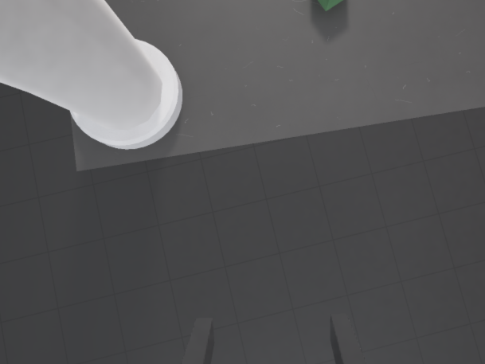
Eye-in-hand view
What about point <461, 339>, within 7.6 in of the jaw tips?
no

